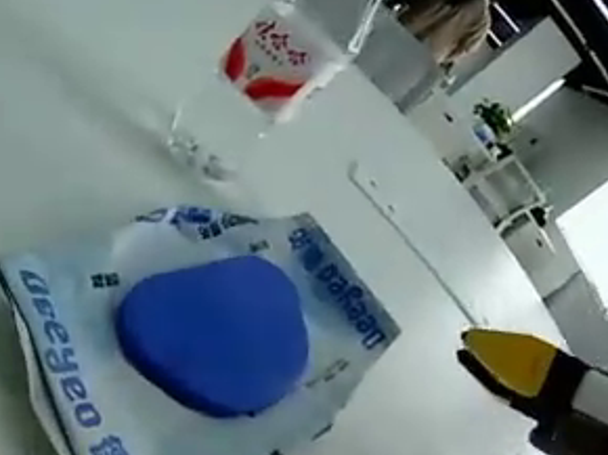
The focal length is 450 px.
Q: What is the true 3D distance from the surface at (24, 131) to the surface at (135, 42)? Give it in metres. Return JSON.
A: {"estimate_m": 0.173}
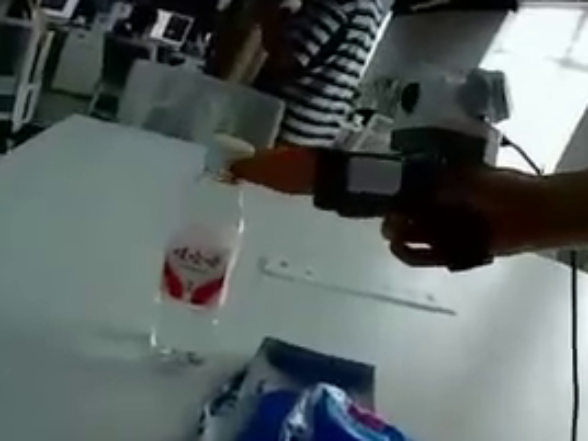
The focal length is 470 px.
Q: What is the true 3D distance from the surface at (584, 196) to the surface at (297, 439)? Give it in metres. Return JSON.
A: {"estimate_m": 0.243}
